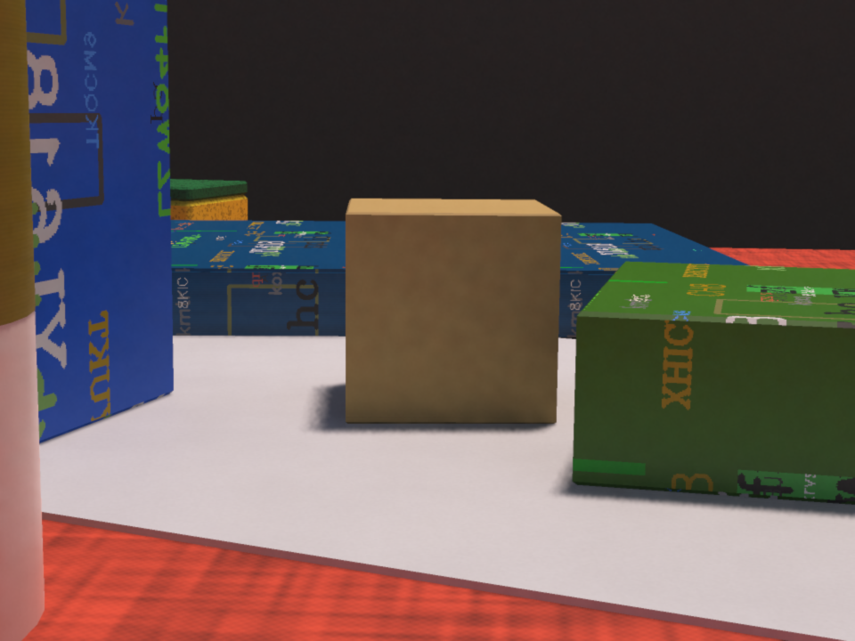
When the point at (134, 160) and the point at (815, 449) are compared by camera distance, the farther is the point at (134, 160).
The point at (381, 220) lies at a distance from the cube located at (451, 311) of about 2.4 cm.
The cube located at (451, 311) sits 28.3 cm from the camera.
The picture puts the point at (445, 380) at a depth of 28.6 cm.
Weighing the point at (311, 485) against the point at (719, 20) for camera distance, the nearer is the point at (311, 485).
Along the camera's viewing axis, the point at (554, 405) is 28.7 cm out.
